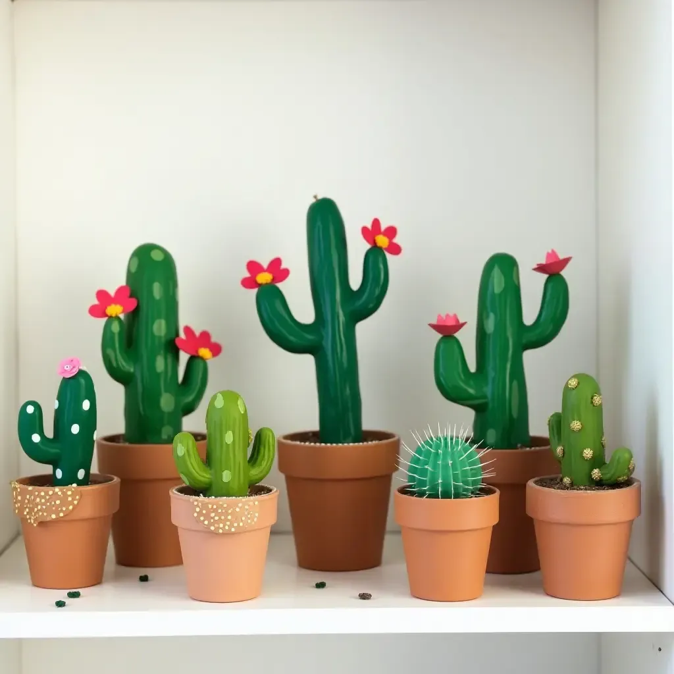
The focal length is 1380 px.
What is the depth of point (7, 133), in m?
1.105
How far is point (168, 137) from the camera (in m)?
1.141
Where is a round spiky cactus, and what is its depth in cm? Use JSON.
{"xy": [445, 467], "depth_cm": 93.3}
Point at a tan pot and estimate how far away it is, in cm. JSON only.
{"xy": [144, 501], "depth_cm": 103.6}
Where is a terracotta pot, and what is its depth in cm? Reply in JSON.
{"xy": [339, 498], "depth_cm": 102.0}
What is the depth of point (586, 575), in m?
0.935
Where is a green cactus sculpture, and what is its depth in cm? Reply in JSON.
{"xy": [328, 312], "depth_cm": 104.3}
